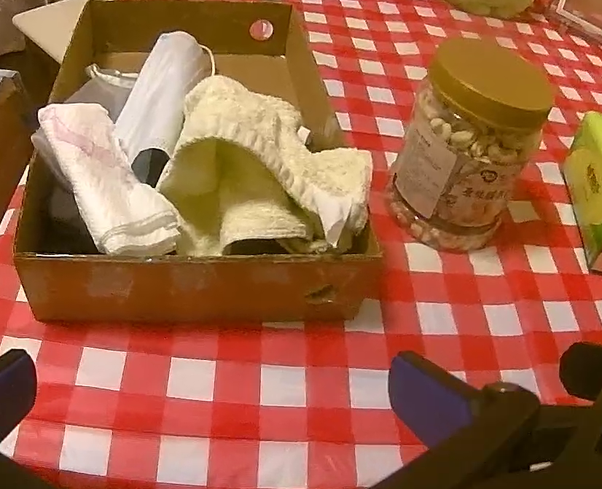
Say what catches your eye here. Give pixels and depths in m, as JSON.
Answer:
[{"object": "cardboard box", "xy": [199, 283], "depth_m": 0.309}]

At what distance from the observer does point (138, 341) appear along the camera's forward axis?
32.5cm

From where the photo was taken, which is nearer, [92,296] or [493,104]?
[92,296]

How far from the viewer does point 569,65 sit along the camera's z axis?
2.228 feet

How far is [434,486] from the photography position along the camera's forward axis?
0.069 m

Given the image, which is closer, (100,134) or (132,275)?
(132,275)

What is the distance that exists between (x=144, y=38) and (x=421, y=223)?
1.125 ft

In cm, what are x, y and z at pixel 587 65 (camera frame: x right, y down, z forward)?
(43.1, -25.2, 69.2)

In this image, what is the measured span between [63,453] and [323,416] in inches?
5.98

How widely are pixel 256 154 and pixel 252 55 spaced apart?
305mm

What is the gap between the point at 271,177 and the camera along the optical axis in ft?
1.026

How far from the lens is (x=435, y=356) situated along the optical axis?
1.165 feet

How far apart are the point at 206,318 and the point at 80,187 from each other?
112mm

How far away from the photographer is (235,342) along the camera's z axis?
0.337 meters

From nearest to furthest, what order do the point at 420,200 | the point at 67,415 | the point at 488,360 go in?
1. the point at 67,415
2. the point at 488,360
3. the point at 420,200

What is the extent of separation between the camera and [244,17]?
1.743ft

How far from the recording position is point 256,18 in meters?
0.534

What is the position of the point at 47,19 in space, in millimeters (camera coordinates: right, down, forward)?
(-640, -585, 1206)
